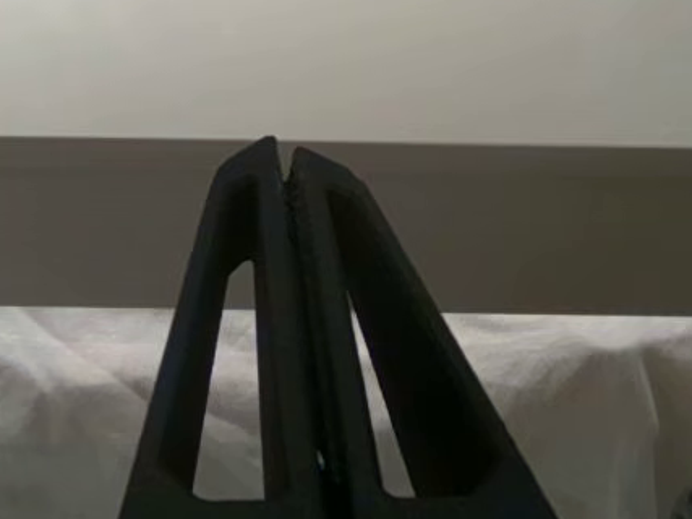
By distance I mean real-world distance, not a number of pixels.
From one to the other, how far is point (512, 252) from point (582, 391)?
0.296 metres

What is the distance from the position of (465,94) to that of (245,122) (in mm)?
89

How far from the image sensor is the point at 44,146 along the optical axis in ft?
1.265

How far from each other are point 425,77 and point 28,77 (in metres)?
0.160

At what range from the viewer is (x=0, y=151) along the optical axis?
1.263 ft

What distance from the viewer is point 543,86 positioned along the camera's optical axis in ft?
1.418

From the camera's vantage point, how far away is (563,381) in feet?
2.336

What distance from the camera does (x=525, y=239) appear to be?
1.439ft

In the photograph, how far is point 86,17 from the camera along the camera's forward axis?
44.3cm

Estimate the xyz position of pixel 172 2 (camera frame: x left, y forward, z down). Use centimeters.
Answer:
(7.7, 45.7, -11.4)

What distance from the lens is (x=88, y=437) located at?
27.91 inches

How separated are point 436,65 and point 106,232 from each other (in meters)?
0.151

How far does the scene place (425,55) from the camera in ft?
1.453

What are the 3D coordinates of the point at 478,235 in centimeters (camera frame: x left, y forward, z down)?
(-5.2, 43.5, -1.0)

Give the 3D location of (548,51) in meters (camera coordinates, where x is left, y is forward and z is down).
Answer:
(-0.082, 0.452, -0.087)

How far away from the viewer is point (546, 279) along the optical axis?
0.458 metres
